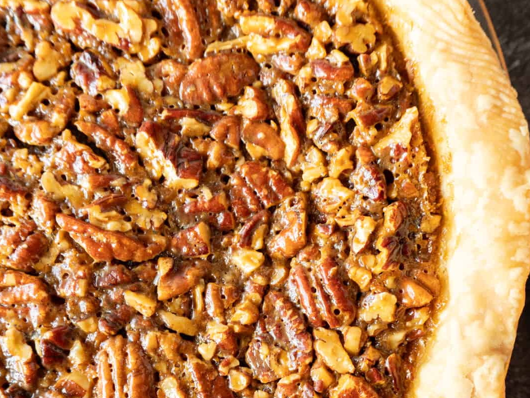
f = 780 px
For this image, determine the depth of the chopped pecan piece at (109, 242). (in m) approx. 0.211 m
Estimate the real-world distance between point (21, 236) and the chopped pecan piece at (109, 242). (in m) approx. 0.024 m
How far is point (12, 377) from me, looking through this camera, in m? approx. 0.214 m
What's the range from the camera to point (117, 248), in m? approx. 0.211 m
what is distance between point (21, 292) and point (117, 248)
(in m) approx. 0.029 m
